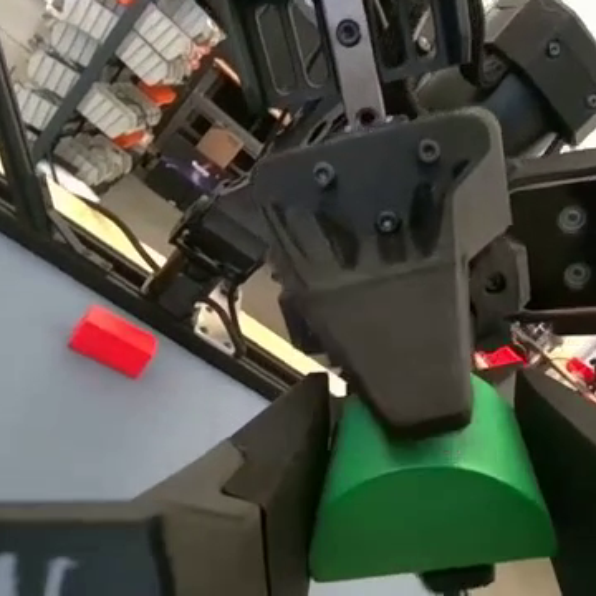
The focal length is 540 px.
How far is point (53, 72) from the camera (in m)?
2.137
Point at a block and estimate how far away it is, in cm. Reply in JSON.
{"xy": [431, 472], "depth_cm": 7.4}
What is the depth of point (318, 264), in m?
0.100
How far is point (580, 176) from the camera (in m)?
0.158
